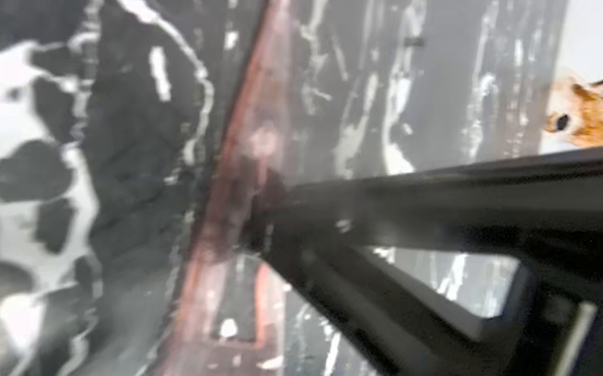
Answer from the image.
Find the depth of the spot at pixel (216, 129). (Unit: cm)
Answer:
Approximately 11.7 centimetres.
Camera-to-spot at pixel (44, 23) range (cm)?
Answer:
Approximately 7.3 centimetres.
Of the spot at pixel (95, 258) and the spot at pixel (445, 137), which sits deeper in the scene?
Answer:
The spot at pixel (445, 137).
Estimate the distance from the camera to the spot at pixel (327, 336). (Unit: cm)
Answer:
Approximately 19.8 centimetres.
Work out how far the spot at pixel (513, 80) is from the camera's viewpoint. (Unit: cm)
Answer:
Approximately 40.4 centimetres.
